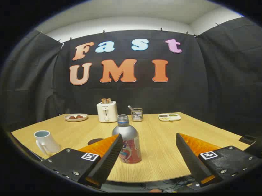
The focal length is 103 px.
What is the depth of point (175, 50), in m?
1.020
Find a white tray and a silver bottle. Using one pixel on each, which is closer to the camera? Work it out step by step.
White tray: pixel (169, 117), depth ≈ 78.5 cm
Silver bottle: pixel (129, 139), depth ≈ 22.5 cm
Compare the depths: 22.5 < 78.5
Closer: silver bottle
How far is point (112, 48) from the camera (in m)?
0.975
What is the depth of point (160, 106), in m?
1.012
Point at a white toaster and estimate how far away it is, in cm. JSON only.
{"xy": [107, 111], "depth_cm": 70.5}
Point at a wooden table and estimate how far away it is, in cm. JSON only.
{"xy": [159, 152], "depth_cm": 31.7}
